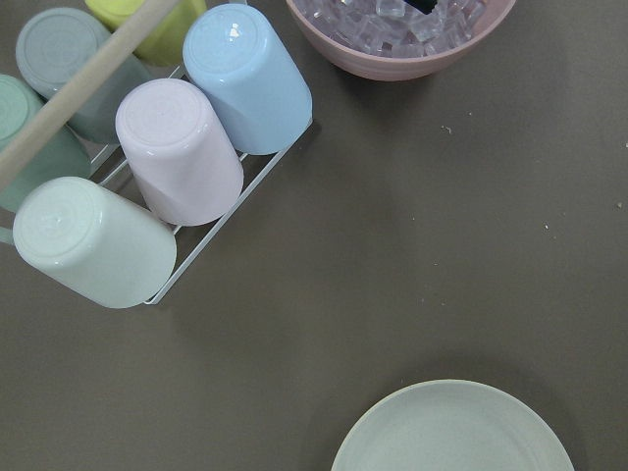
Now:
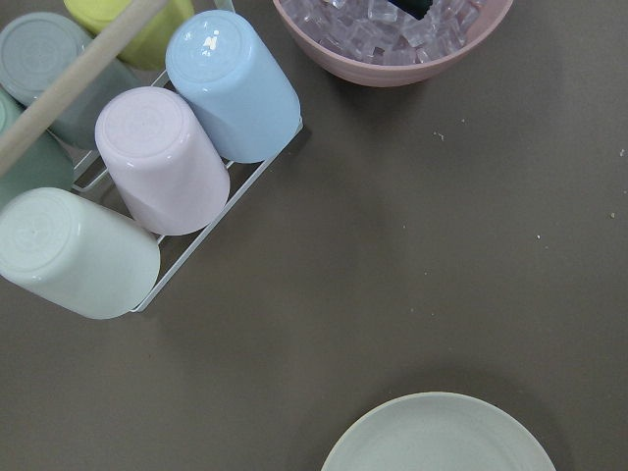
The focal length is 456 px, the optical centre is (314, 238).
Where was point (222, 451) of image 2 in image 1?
[236, 441]
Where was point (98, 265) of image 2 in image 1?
[119, 252]
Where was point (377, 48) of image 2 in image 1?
[385, 43]
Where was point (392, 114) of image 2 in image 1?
[401, 108]
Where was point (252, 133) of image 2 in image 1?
[266, 125]
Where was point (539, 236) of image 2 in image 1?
[547, 227]
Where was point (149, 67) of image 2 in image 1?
[163, 64]
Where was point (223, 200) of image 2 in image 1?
[237, 192]
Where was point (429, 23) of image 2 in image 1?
[436, 17]
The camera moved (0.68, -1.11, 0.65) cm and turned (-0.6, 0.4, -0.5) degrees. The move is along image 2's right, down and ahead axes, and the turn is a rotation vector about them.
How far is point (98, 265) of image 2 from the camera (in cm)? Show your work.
Match in image 1: (119, 252)
Lens distortion: small
Without the rotation = (119, 252) rotated by (0.6, -0.4, 0.5) degrees = (115, 246)
Parallax in y = 246 − 265 = -19 px
Pixels from centre = 246 − 238 = 8 px
Depth = (focal length × move down − pixels from centre × move ahead) / parallax = (456 × (-1.11) − 8 × 0.65) / (-19) = (-506.16 − 5.2) / (-19) = -511.36 / (-19) = 26.9 cm
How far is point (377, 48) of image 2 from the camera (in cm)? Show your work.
Match in image 1: (385, 43)
Lens distortion: small
Without the rotation = (385, 43) rotated by (0.6, -0.4, 0.5) degrees = (384, 38)
Parallax in y = 38 − 48 = -10 px
Pixels from centre = 38 − 238 = -200 px
Depth = (focal length × move down − pixels from centre × move ahead) / parallax = (456 × (-1.11) − (-200) × 0.65) / (-10) = (-506.16 − (-130)) / (-10) = -376.16 / (-10) = 37.6 cm
